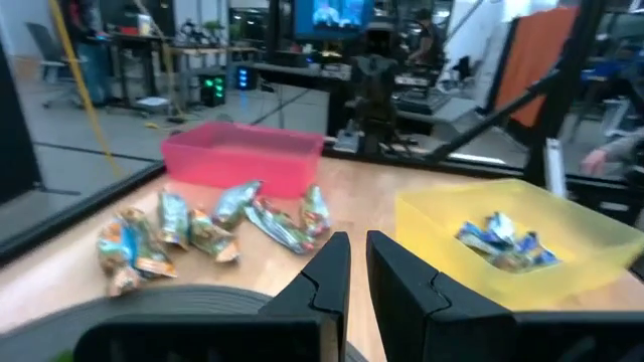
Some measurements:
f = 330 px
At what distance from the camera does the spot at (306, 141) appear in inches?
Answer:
27.0in
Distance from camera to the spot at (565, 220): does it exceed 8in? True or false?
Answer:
True
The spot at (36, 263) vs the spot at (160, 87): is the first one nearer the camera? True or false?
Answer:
True
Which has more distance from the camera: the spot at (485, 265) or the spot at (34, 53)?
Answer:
The spot at (34, 53)
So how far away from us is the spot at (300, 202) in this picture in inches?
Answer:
21.5in
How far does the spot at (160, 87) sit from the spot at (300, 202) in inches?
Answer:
164.1in
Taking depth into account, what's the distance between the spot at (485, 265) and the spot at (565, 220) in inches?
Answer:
10.0in
